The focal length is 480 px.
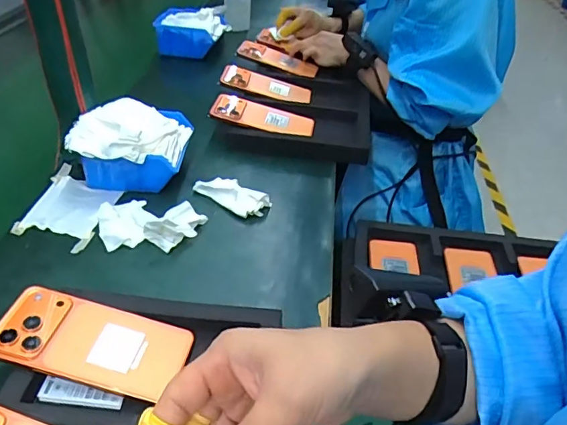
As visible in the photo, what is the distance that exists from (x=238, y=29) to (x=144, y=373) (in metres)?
1.003

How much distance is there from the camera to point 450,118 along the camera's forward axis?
32.38 inches

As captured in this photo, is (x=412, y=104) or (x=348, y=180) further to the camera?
(x=348, y=180)

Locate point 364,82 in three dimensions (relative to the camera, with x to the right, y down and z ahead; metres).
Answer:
(0.148, -0.237, 0.876)

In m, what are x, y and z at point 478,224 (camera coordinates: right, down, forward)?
(0.407, 0.025, 1.001)

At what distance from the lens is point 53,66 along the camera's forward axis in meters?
0.615

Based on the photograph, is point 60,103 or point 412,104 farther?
point 412,104

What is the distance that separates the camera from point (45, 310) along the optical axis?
1.415ft

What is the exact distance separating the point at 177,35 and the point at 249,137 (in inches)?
14.40

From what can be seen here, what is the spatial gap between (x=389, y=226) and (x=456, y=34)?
328 mm

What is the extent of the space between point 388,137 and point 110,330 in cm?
69.9

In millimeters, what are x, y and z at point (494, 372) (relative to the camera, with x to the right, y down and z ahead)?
(135, 102, 306)

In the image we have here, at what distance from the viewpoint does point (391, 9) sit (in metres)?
0.833

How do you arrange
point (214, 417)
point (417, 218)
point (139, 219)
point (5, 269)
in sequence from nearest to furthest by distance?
point (214, 417)
point (5, 269)
point (139, 219)
point (417, 218)

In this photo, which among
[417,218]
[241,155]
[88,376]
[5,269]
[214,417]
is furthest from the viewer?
[417,218]

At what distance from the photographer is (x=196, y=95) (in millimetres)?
1098

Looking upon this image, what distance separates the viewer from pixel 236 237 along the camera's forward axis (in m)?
0.593

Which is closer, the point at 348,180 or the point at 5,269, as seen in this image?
the point at 5,269

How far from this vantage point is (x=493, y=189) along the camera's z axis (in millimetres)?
2145

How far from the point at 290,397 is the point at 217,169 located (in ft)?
1.674

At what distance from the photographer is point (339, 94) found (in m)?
0.864

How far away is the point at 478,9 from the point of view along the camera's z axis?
837mm

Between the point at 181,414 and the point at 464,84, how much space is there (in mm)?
695
